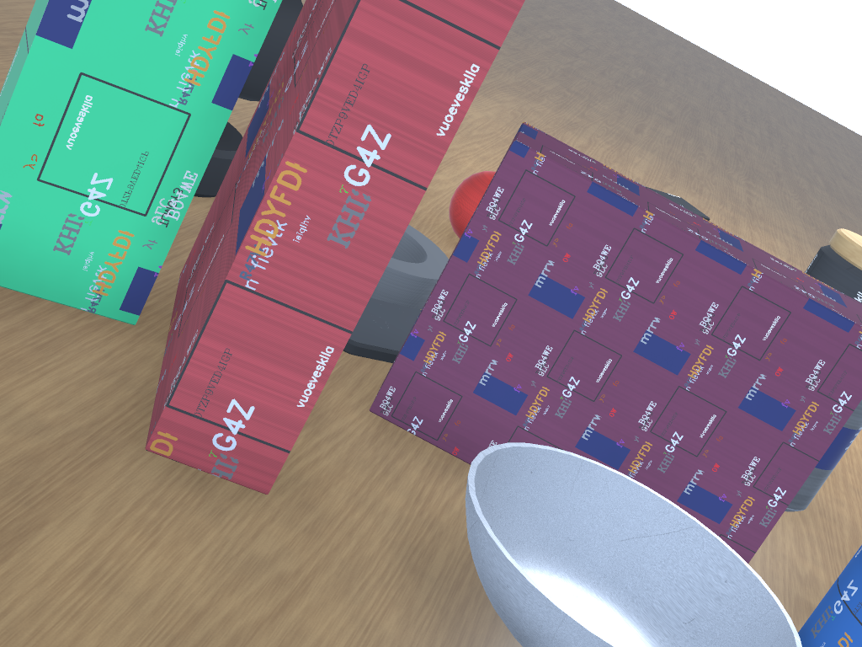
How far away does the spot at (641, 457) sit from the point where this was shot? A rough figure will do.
It's about 66 cm away.
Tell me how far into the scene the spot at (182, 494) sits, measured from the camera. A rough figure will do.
Estimated at 52 cm.
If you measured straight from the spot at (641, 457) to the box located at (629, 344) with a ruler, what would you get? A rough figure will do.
Roughly 6 cm in a straight line.
